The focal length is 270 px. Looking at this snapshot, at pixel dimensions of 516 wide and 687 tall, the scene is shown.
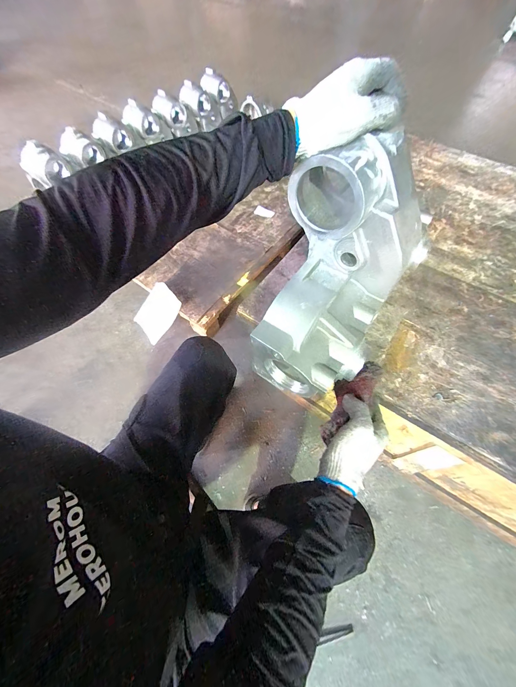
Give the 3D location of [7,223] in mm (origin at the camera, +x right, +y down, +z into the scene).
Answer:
(-196, -94, 211)

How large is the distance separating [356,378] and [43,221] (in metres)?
0.408

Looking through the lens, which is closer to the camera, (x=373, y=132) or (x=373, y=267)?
(x=373, y=132)

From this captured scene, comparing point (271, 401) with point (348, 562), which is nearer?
point (348, 562)

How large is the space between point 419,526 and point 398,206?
0.999 metres

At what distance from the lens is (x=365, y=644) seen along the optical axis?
0.755 m

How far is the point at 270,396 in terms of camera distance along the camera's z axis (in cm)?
104.9

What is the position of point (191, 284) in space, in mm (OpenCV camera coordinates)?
(-289, -260, 1175)

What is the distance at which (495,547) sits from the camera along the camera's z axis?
2.799 feet

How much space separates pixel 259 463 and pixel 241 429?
0.132 m

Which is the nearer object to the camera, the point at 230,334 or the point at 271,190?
the point at 230,334

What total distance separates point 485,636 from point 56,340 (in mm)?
1818

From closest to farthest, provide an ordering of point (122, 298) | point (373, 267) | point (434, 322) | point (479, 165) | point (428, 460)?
point (373, 267) < point (434, 322) < point (428, 460) < point (479, 165) < point (122, 298)

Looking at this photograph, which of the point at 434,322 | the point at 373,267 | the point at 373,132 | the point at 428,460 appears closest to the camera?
the point at 373,132

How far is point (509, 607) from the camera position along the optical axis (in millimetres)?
806

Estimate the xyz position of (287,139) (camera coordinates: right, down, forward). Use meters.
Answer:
(0.030, -0.212, 0.279)

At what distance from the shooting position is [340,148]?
0.982 ft

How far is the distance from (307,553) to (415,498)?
0.813 metres

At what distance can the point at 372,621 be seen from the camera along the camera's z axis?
0.774 m

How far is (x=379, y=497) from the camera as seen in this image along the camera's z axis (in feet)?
2.971

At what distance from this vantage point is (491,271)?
64.0cm

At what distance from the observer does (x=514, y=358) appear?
1.720 feet

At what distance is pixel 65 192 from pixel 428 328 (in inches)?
24.71
